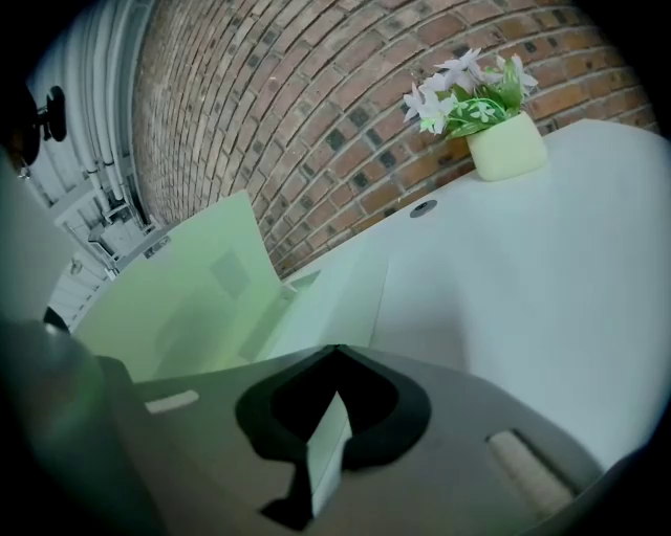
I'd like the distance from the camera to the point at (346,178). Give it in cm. roughly 37.4 cm
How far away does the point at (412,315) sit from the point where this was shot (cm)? roughly 14.2 cm
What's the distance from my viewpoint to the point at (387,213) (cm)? roughly 39.5 cm
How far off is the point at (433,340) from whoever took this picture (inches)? roughly 4.3 in
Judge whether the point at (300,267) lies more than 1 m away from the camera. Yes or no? no
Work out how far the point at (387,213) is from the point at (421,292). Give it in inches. roughly 11.8 in
